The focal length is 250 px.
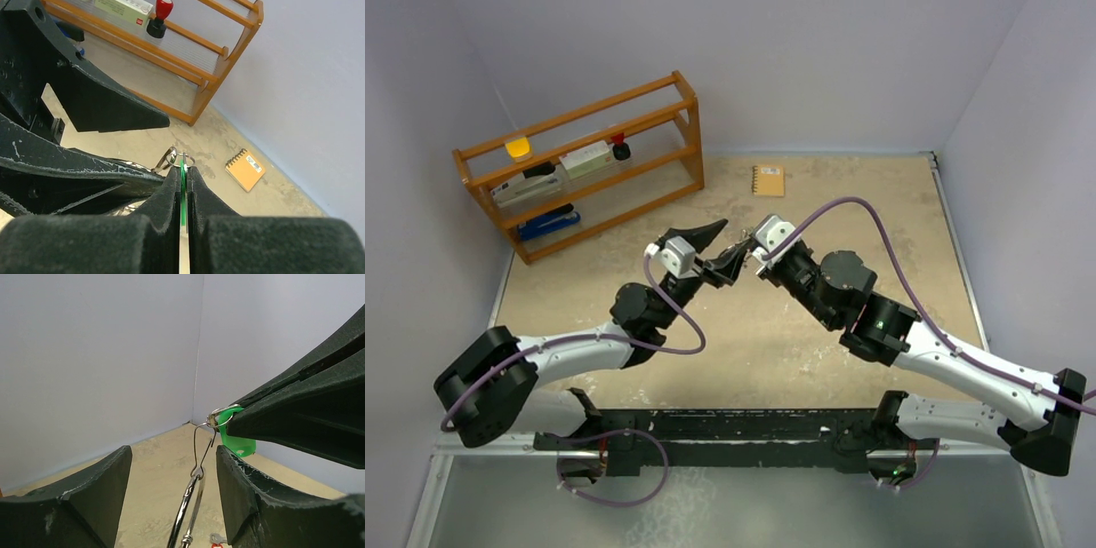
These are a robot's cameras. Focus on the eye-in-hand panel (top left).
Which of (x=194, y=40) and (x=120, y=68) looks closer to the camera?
(x=194, y=40)

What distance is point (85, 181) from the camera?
0.143 meters

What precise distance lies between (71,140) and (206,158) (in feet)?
1.001

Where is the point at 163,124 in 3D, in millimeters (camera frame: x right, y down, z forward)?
(-15, -10, 207)

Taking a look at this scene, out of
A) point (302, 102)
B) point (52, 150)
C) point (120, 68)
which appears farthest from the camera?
point (120, 68)

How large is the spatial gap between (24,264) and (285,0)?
0.650 metres

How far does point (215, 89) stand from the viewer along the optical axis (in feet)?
1.809

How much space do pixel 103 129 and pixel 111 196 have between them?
68 mm

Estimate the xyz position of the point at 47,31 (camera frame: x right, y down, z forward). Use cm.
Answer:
(-8.0, -6.2, 14.9)

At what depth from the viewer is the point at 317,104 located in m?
0.593

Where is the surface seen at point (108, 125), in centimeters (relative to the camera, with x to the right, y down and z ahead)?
(-6.0, -0.9, 20.1)

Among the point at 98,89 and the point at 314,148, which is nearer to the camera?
the point at 98,89

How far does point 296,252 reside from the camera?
0.100ft

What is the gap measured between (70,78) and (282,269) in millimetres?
171

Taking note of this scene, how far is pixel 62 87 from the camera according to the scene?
0.566 feet

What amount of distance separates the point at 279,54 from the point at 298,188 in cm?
36.3

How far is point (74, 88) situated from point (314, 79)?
0.561 meters

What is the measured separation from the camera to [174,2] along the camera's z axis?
70.7 centimetres

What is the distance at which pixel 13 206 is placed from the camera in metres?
0.126

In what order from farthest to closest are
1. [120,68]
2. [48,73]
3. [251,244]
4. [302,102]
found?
1. [120,68]
2. [302,102]
3. [48,73]
4. [251,244]

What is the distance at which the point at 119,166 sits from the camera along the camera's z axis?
0.140 metres

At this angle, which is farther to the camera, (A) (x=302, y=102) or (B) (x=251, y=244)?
(A) (x=302, y=102)

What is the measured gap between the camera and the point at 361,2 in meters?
0.470
